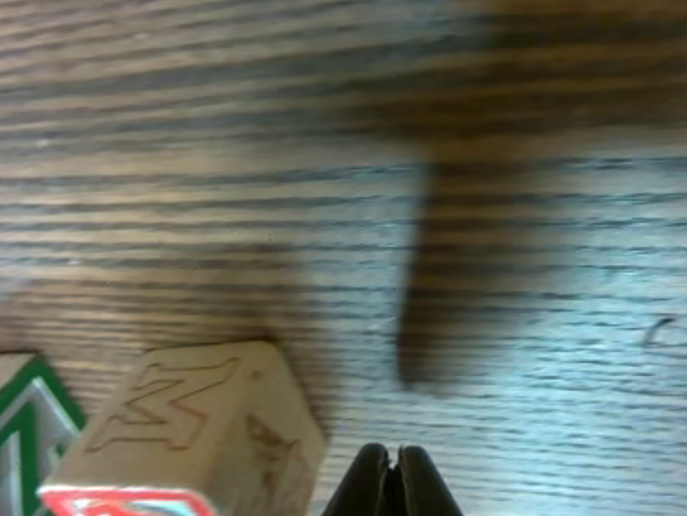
The scene depth at the spot at pixel (616,190) is 7.4 cm.
The camera is separated from the spot at pixel (163,188) by 9.3 cm.
The distance from the camera to the spot at pixel (328,446) is 11.9 cm.
The estimated depth of the spot at pixel (98,375) from the camera is 12.5 cm.
